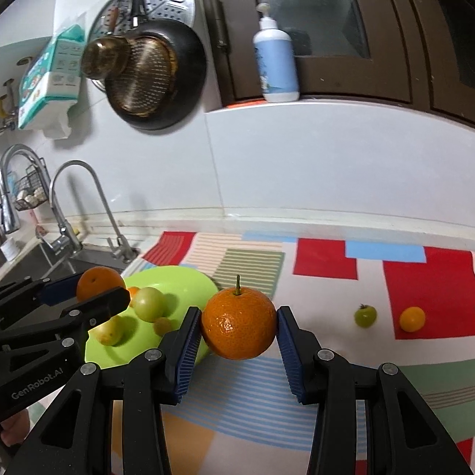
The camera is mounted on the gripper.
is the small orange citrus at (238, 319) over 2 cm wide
yes
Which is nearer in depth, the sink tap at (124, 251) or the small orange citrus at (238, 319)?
small orange citrus
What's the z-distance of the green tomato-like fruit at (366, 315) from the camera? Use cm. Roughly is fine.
23
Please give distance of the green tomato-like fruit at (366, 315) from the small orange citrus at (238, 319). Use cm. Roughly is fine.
21
